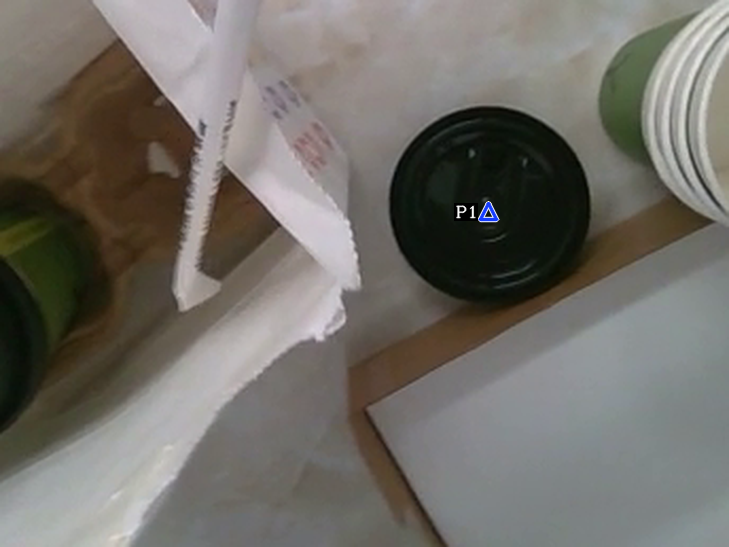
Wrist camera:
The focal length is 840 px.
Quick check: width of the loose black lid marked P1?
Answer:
8.8 cm
